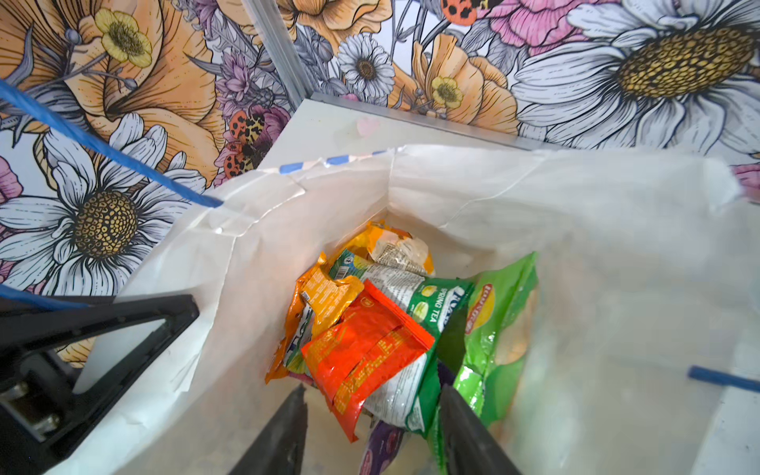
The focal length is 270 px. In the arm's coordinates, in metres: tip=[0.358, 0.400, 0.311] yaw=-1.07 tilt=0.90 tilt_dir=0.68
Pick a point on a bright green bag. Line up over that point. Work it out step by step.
Bright green bag: pixel (498, 320)
Spot straight below the gripper: (404, 388)
Error right in the picture ≈ 0.069 m
Error up in the picture ≈ 0.040 m
Picture right, in the arm's axes = (cos(yaw), sin(yaw)) = (cos(-1.07), sin(-1.07)) = (0.480, -0.877)
Picture up, in the arm's axes = (-sin(yaw), cos(yaw)) = (0.877, 0.480)
Move = error right · picture right + error up · picture up = 0.069 · (0.480, -0.877) + 0.040 · (0.877, 0.480) = (0.068, -0.041) m
Goal = tip + move = (0.358, 0.400) + (0.068, -0.041) = (0.426, 0.359) m
Distance to move = √(0.068² + (-0.041)²) = 0.079 m
Lined up to begin with (within 0.02 m)? 0.079 ≥ 0.02, so no
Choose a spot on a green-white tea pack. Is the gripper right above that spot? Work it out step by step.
Green-white tea pack: pixel (431, 304)
Spot straight below the gripper: (404, 388)
Error right in the picture ≈ 0.026 m
Error up in the picture ≈ 0.060 m
Picture right, in the arm's axes = (cos(yaw), sin(yaw)) = (cos(-1.07), sin(-1.07)) = (0.480, -0.877)
Picture up, in the arm's axes = (-sin(yaw), cos(yaw)) = (0.877, 0.480)
Move = error right · picture right + error up · picture up = 0.026 · (0.480, -0.877) + 0.060 · (0.877, 0.480) = (0.065, 0.006) m
Goal = tip + move = (0.358, 0.400) + (0.065, 0.006) = (0.423, 0.406) m
Distance to move = √(0.065² + 0.006²) = 0.065 m
Lined up (within 0.02 m)? 0.065 ≥ 0.02, so no
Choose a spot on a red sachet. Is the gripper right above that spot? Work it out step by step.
Red sachet: pixel (365, 353)
Spot straight below the gripper: (404, 388)
Error right in the picture ≈ -0.026 m
Error up in the picture ≈ 0.023 m
Picture right, in the arm's axes = (cos(yaw), sin(yaw)) = (cos(-1.07), sin(-1.07)) = (0.480, -0.877)
Picture up, in the arm's axes = (-sin(yaw), cos(yaw)) = (0.877, 0.480)
Move = error right · picture right + error up · picture up = -0.026 · (0.480, -0.877) + 0.023 · (0.877, 0.480) = (0.008, 0.034) m
Goal = tip + move = (0.358, 0.400) + (0.008, 0.034) = (0.366, 0.434) m
Distance to move = √(0.008² + 0.034²) = 0.035 m
Lined up (within 0.02 m)? 0.035 ≥ 0.02, so no
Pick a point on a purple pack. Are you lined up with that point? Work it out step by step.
Purple pack: pixel (382, 445)
Spot straight below the gripper: (404, 388)
Error right in the picture ≈ -0.028 m
Error up in the picture ≈ -0.044 m
Picture right, in the arm's axes = (cos(yaw), sin(yaw)) = (cos(-1.07), sin(-1.07)) = (0.480, -0.877)
Picture up, in the arm's axes = (-sin(yaw), cos(yaw)) = (0.877, 0.480)
Move = error right · picture right + error up · picture up = -0.028 · (0.480, -0.877) + (-0.044) · (0.877, 0.480) = (-0.052, 0.003) m
Goal = tip + move = (0.358, 0.400) + (-0.052, 0.003) = (0.306, 0.403) m
Distance to move = √((-0.052)² + 0.003²) = 0.052 m
Lined up (within 0.02 m)? 0.052 ≥ 0.02, so no
